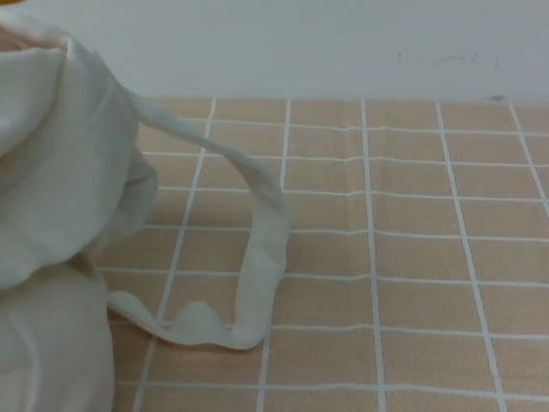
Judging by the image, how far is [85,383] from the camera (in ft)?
0.943

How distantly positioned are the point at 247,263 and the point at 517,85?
0.836ft

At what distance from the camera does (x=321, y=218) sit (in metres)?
0.459

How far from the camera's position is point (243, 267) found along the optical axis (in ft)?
1.350

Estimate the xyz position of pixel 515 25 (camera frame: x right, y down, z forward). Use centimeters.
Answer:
(14.7, -11.0, 55.5)

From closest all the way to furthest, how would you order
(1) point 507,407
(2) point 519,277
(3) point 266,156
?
(1) point 507,407, (2) point 519,277, (3) point 266,156

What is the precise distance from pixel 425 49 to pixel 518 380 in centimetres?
27.1

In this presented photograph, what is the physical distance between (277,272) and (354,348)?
5.7 cm

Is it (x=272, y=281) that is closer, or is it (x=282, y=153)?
(x=272, y=281)

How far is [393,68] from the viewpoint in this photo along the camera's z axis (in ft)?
1.881

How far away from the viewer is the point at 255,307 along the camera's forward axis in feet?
1.261

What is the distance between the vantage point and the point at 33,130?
260 millimetres

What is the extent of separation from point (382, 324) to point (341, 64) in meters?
0.235

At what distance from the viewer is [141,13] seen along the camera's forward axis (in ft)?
1.824

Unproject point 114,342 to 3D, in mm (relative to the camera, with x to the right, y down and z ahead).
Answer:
(-66, 57, 374)

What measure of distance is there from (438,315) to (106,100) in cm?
18.0

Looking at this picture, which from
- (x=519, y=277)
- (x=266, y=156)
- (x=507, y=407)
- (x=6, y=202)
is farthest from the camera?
(x=266, y=156)

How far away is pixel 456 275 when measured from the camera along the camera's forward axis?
415 mm

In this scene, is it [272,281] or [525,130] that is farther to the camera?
[525,130]

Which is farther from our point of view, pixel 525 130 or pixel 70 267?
pixel 525 130

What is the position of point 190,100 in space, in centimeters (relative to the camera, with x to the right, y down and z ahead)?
(-5.3, -6.7, 58.3)

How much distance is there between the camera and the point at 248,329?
37.2 cm
